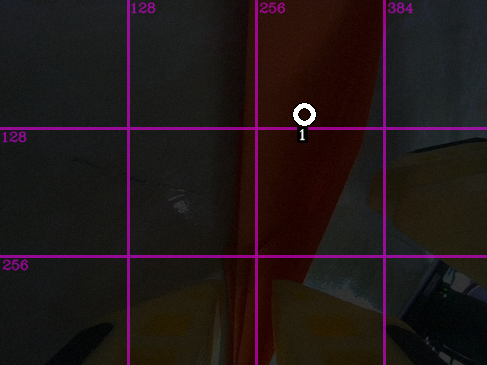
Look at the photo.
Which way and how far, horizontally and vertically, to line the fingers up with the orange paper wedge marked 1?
right by 0.021 metres; up by 0.040 metres
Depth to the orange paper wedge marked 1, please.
approx. 0.111 metres
